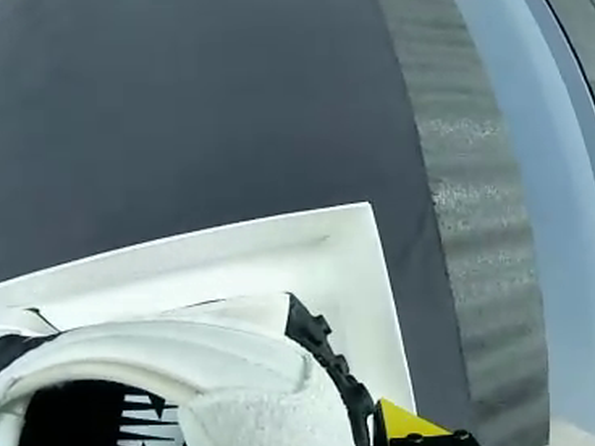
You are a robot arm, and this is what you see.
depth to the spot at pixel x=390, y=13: 0.369 metres.
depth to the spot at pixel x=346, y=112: 0.337 metres.
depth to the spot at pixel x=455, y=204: 0.329 metres.
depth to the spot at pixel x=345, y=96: 0.341 metres.
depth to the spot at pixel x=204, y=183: 0.317 metres.
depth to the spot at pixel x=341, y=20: 0.360 metres.
